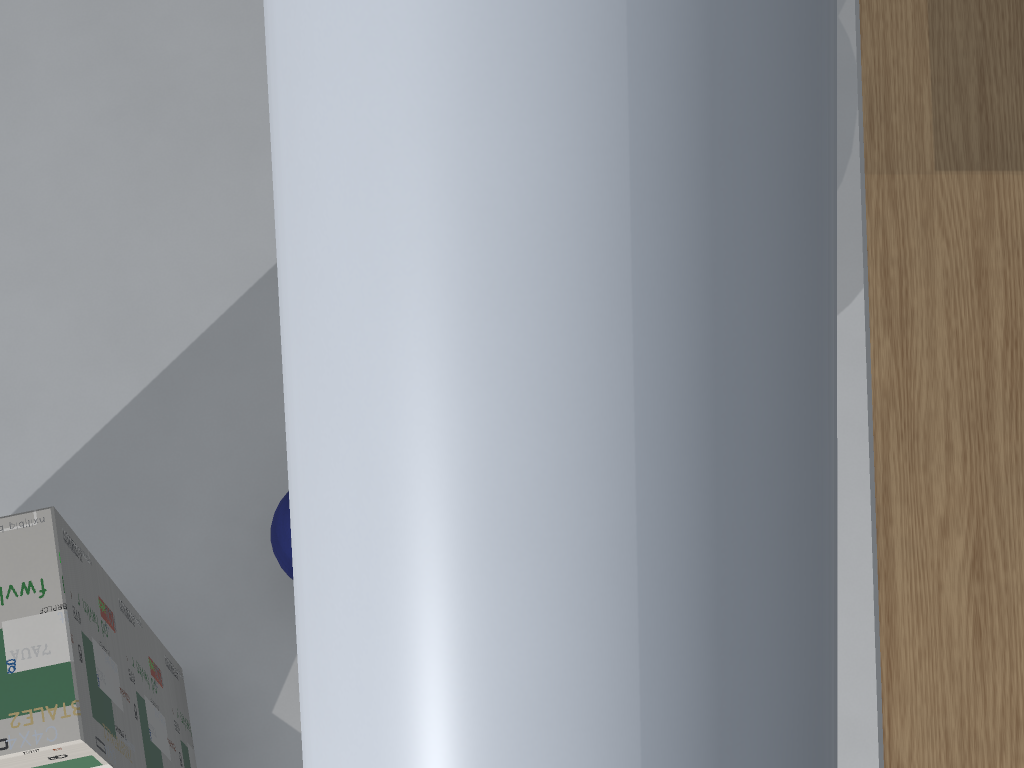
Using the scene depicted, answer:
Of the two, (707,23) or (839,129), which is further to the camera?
(839,129)

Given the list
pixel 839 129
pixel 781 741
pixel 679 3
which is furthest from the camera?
pixel 839 129

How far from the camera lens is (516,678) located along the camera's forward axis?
29.1 centimetres

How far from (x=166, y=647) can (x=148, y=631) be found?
66mm

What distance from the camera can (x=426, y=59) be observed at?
278 millimetres

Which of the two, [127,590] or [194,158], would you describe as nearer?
[127,590]

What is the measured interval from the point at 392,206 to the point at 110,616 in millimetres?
430

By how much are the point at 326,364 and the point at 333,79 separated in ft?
0.126

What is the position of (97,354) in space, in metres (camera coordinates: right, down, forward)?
(-0.161, -0.011, 0.864)

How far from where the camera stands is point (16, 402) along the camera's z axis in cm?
85.9

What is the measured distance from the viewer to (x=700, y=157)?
0.281 meters

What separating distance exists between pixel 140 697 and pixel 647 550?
455mm

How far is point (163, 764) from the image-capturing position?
2.403 ft

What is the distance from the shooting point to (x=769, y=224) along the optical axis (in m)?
0.290

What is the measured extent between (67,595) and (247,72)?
0.335 metres

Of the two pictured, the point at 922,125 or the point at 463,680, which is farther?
the point at 922,125

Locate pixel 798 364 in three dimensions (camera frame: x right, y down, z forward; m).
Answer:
(0.038, -0.003, 0.299)

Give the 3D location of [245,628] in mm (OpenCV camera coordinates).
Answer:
(-99, 90, 823)

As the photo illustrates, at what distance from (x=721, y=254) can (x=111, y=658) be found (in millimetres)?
430

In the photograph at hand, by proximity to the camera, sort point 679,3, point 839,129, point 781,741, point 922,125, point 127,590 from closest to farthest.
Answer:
point 679,3, point 781,741, point 127,590, point 839,129, point 922,125

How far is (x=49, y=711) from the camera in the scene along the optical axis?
611mm

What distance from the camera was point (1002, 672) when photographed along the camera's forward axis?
4.764 ft

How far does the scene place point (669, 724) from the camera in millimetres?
294
